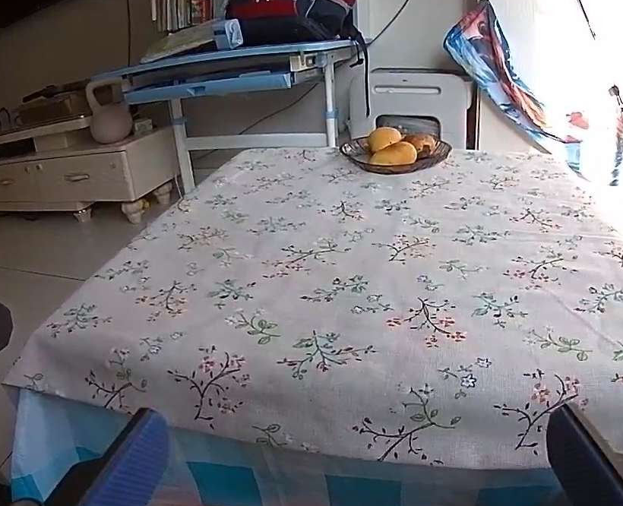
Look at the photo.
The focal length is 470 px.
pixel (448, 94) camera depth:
123.8 centimetres
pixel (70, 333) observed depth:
31.2 centimetres
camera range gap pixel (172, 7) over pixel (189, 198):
87.2 centimetres
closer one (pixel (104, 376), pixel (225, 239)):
Pixel (104, 376)
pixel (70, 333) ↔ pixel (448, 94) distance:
119.9 centimetres
